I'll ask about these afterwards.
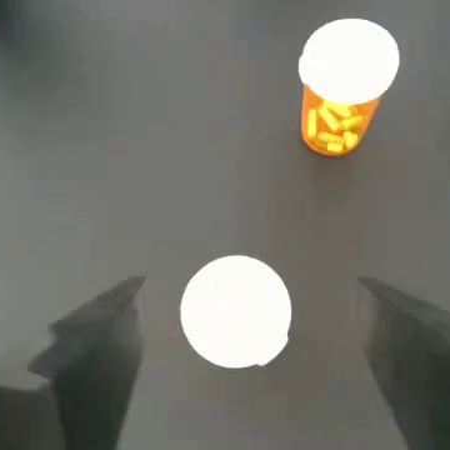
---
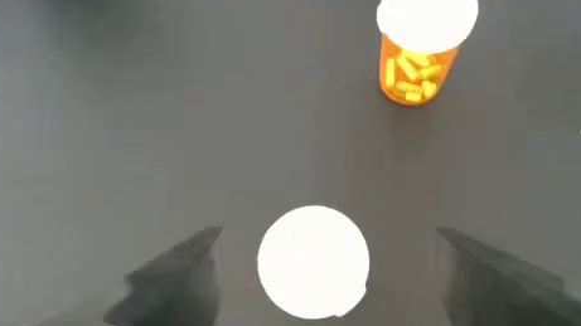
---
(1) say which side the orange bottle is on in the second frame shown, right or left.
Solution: Right.
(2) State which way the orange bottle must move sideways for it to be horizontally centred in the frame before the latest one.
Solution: Left.
